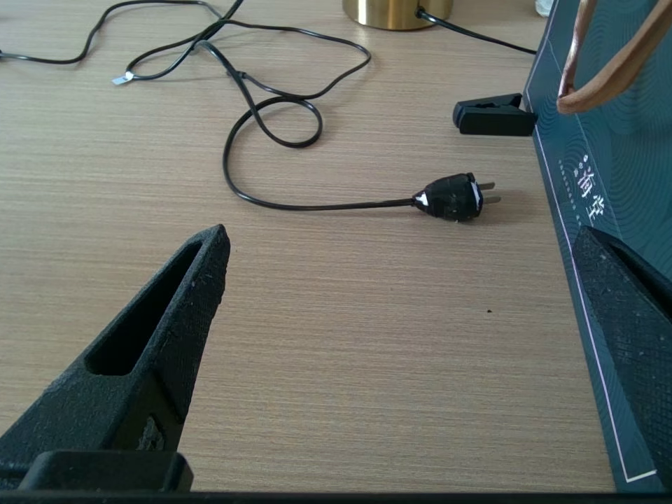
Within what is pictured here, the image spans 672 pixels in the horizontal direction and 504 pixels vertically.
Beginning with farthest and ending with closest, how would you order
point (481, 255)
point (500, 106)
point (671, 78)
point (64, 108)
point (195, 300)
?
point (64, 108)
point (500, 106)
point (481, 255)
point (671, 78)
point (195, 300)

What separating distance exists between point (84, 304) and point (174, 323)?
227 millimetres

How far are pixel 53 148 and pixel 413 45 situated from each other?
1.080ft

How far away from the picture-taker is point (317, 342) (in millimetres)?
252

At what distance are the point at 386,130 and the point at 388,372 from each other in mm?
204

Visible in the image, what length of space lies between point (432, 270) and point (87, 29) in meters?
0.446

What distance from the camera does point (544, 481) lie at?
20.0 cm

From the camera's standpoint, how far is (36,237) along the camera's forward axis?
31.2 cm

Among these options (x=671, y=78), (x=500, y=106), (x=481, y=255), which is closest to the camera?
(x=671, y=78)

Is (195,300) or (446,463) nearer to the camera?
(195,300)

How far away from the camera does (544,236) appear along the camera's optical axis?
0.929 ft

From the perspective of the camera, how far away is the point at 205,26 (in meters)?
0.472

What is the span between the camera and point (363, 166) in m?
0.337

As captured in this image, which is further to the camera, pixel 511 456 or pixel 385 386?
pixel 385 386

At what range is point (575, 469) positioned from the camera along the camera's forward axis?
0.201m

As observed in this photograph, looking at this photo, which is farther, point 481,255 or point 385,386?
point 481,255

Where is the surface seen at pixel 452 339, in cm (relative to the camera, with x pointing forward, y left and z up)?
(24.6, -6.5, -4.9)

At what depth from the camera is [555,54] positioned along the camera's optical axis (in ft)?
1.012

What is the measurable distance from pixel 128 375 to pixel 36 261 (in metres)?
0.276

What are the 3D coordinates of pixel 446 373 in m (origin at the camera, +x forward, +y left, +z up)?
(0.235, -0.059, -0.064)

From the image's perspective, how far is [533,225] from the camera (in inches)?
11.42

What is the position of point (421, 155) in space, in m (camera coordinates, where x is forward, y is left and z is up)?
(0.341, -0.066, 0.074)

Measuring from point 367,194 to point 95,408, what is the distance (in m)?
0.265
